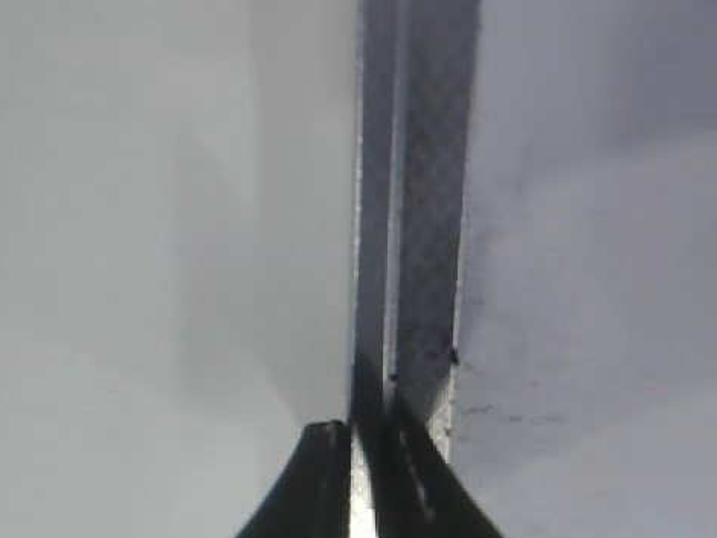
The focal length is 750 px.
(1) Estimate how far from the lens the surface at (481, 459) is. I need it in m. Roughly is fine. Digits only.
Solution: 0.12
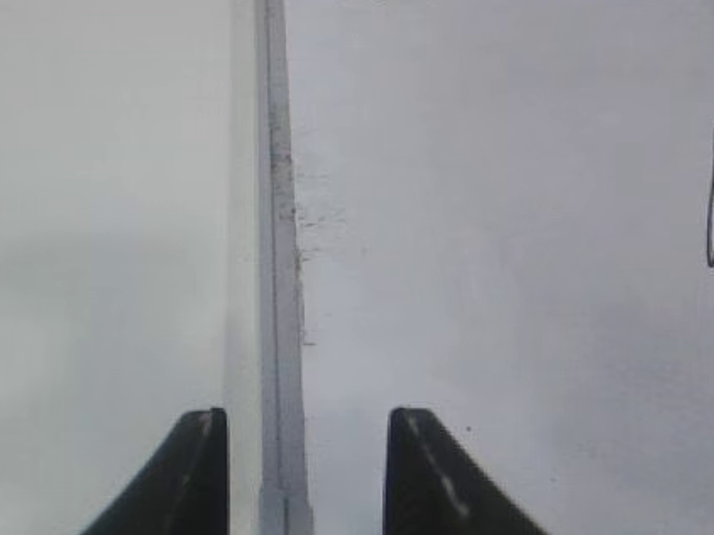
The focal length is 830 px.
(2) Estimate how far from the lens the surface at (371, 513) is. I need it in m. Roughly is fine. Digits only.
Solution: 0.31
